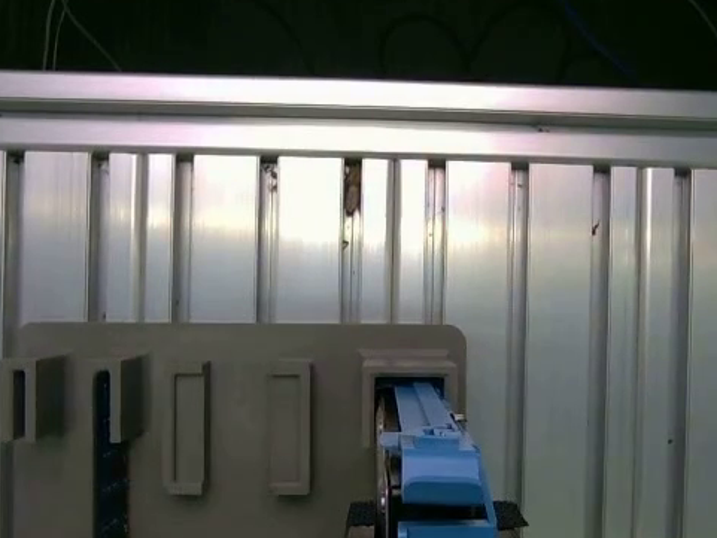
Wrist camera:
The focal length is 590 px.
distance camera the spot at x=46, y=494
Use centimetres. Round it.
~27 centimetres
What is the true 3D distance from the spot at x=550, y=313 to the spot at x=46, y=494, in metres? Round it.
~0.25 metres
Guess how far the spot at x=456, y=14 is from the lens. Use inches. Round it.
~45 inches
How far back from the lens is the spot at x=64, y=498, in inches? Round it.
~11 inches
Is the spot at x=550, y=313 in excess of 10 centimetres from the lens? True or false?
true
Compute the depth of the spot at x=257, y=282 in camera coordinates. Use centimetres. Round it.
~29 centimetres
